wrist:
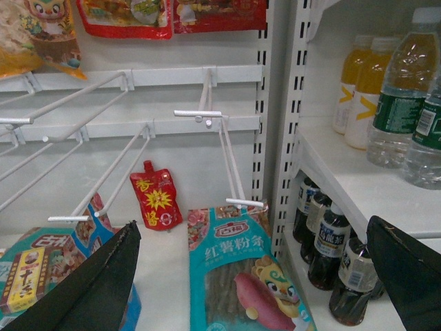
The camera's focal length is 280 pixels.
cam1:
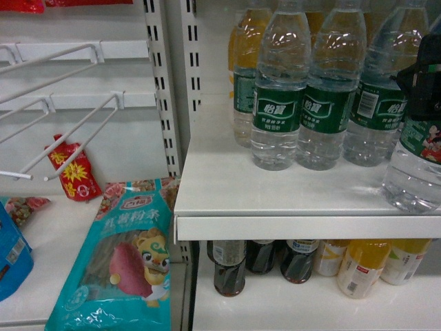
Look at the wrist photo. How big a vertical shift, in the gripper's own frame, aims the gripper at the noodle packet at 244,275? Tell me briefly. Go 33.6 cm down.
